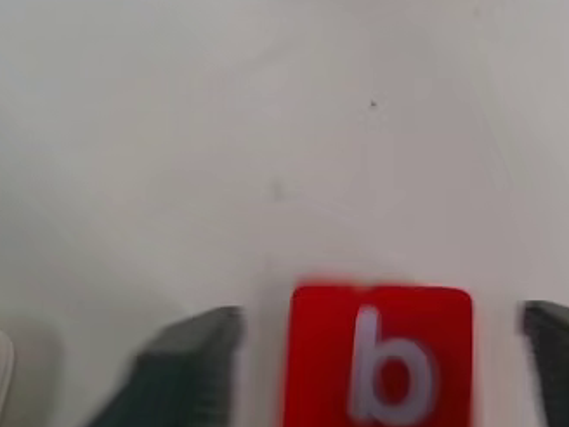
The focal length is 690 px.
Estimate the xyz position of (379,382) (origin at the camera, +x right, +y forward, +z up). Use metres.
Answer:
(0.016, 0.110, -0.028)

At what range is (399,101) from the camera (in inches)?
6.13

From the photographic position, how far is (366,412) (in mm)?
108

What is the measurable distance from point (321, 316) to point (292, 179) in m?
0.04

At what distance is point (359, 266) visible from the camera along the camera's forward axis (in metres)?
0.14

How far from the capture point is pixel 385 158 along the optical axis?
14.9 cm

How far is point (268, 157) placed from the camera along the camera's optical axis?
0.509 ft

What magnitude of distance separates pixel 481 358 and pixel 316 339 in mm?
34

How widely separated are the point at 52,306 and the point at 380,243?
68mm

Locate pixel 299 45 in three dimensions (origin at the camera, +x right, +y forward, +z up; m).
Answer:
(0.004, 0.169, 0.040)

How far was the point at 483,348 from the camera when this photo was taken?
0.12m

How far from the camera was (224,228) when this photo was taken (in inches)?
5.84

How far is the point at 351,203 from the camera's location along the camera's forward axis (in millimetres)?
145

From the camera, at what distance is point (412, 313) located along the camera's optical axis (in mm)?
114

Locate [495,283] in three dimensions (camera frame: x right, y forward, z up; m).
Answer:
(0.042, 0.131, -0.014)
